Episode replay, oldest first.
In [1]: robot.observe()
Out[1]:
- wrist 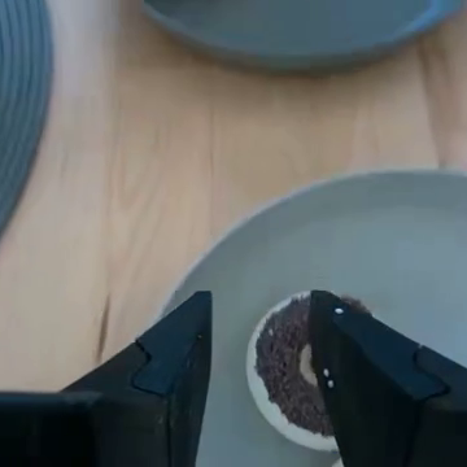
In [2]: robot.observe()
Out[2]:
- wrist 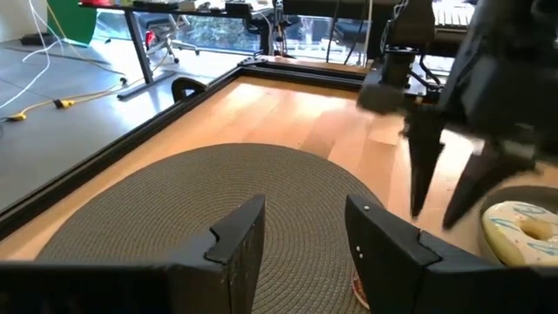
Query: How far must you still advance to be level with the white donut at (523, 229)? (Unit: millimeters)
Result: About 143 millimeters, forward only.
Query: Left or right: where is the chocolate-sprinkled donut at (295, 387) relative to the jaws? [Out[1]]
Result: That's right.
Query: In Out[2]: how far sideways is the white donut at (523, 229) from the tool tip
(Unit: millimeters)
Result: 231 millimeters to the right to line up with the white donut at (523, 229).
